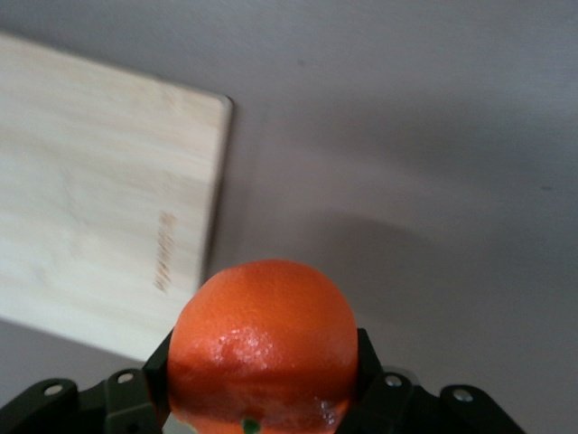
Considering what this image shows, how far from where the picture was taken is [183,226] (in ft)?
0.803

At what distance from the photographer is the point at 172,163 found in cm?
22.5

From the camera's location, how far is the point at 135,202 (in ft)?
0.792

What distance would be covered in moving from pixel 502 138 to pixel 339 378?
17.3 cm

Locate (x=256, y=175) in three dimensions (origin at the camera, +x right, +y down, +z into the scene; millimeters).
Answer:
(-24, -30, 235)

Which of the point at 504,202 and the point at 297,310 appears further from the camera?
the point at 504,202

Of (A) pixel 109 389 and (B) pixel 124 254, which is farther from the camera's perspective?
(B) pixel 124 254

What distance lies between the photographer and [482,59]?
190 millimetres

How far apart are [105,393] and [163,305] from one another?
0.595ft

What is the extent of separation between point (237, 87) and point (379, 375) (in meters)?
0.176

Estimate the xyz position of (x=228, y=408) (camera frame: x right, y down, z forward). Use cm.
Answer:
(-2.1, 6.2, 11.5)

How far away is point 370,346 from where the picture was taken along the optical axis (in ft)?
0.447

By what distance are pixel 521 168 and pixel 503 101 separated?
43 mm

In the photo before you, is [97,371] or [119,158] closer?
[119,158]

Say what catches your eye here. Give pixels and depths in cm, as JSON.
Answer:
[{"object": "orange", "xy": [263, 331], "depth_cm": 11.5}, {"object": "wooden cutting board", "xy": [99, 208], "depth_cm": 24.8}]

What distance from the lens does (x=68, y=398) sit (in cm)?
10.0

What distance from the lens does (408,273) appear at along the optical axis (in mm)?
252

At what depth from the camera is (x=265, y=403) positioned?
11.3 centimetres
